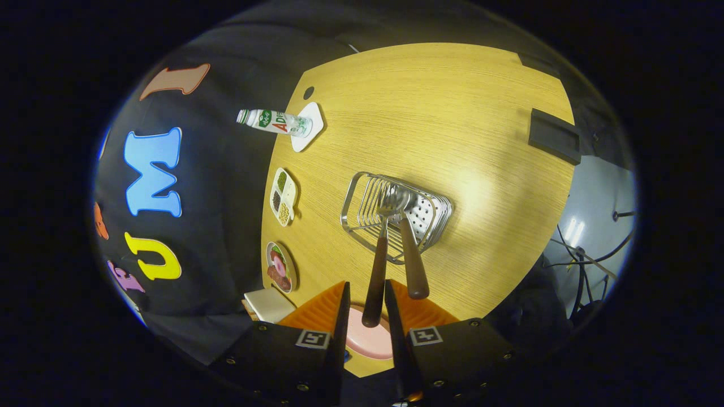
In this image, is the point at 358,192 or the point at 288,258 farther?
the point at 288,258

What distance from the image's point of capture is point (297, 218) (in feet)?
1.64

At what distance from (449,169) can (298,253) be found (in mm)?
461

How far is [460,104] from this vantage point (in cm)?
20.3

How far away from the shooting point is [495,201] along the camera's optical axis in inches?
7.12

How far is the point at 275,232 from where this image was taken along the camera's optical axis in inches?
24.79

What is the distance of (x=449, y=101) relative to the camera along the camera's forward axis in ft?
0.70

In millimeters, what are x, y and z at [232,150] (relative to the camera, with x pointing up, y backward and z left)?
(267, -540, 520)

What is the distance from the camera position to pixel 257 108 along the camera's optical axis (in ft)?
1.76

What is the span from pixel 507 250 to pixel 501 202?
0.07 m

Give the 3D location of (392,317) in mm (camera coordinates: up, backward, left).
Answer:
(-72, -90, -15)

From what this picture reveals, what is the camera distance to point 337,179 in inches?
14.90

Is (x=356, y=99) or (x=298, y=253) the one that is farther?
(x=298, y=253)

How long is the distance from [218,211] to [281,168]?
1.241 feet

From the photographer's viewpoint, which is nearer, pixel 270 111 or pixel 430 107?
pixel 430 107

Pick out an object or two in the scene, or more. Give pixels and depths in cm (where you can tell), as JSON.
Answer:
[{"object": "dark block", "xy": [554, 137]}, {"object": "fork", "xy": [378, 265]}, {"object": "small bottle", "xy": [271, 121], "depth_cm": 37.0}, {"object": "white box", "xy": [270, 304], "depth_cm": 53.3}, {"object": "spoon", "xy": [414, 265]}, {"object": "wire cutlery holder", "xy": [362, 195]}]

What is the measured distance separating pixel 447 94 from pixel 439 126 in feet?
0.23

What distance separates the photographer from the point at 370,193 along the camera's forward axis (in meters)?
0.32
